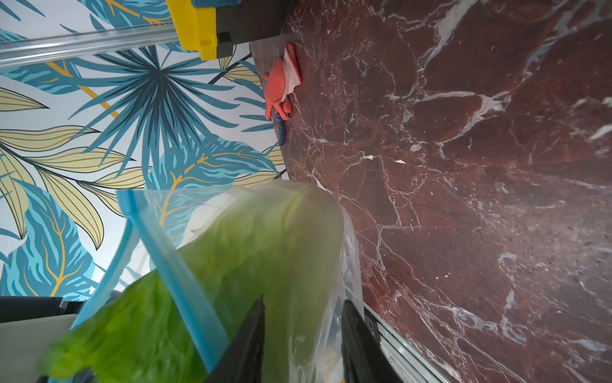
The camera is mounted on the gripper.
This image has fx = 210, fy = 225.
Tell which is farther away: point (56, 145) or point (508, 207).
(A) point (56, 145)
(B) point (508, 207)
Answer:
A
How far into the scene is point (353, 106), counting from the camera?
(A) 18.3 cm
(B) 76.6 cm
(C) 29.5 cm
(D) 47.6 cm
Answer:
C
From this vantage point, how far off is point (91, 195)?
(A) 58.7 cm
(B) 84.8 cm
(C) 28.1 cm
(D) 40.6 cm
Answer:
A
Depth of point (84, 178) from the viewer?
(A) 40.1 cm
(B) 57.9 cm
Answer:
B
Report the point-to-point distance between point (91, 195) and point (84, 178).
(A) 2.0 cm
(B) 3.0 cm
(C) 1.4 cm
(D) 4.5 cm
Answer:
D
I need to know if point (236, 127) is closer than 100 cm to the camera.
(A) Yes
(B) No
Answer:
A
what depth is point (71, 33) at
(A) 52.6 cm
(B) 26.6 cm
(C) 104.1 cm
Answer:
A
